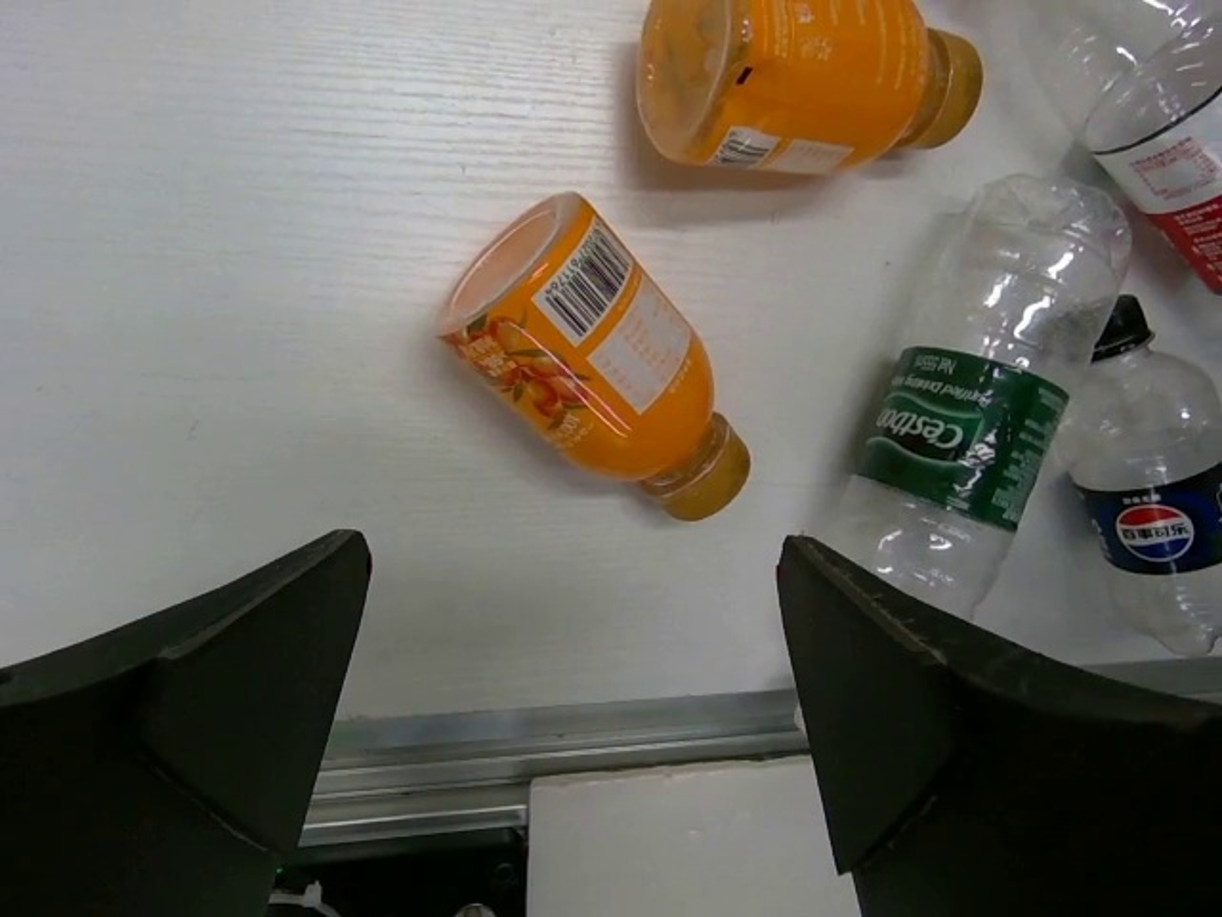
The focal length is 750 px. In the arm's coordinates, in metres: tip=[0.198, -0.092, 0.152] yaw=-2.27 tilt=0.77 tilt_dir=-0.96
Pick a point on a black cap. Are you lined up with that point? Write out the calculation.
Black cap: at (1127, 333)
Going straight down, the gripper lands at: (495, 456)
Error right in the picture ≈ 0.252 m
Error up in the picture ≈ 0.048 m
Picture right, in the arm's axes = (cos(yaw), sin(yaw)) = (cos(-2.27), sin(-2.27)) = (-0.644, -0.765)
Picture up, in the arm's axes = (-sin(yaw), cos(yaw)) = (0.765, -0.644)
Move = error right × picture right + error up × picture up = 0.252 × (-0.644, -0.765) + 0.048 × (0.765, -0.644) = (-0.126, -0.224) m
Goal = tip + move = (0.198, -0.092) + (-0.126, -0.224) = (0.072, -0.316) m
Length of the move = √((-0.126)² + (-0.224)²) = 0.257 m
Lined up (within 0.02 m)? 0.257 ≥ 0.02, so no
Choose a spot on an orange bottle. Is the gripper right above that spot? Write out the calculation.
Orange bottle: at (558, 316)
Going straight down, the gripper lands at: (495, 456)
Error right in the picture ≈ 0.011 m
Error up in the picture ≈ 0.049 m
Picture right, in the arm's axes = (cos(yaw), sin(yaw)) = (cos(-2.27), sin(-2.27)) = (-0.644, -0.765)
Picture up, in the arm's axes = (-sin(yaw), cos(yaw)) = (0.765, -0.644)
Move = error right × picture right + error up × picture up = 0.011 × (-0.644, -0.765) + 0.049 × (0.765, -0.644) = (0.030, -0.040) m
Goal = tip + move = (0.198, -0.092) + (0.030, -0.040) = (0.228, -0.132) m
Length of the move = √(0.030² + (-0.040)²) = 0.050 m
Lined up (within 0.02 m)? 0.050 ≥ 0.02, so no
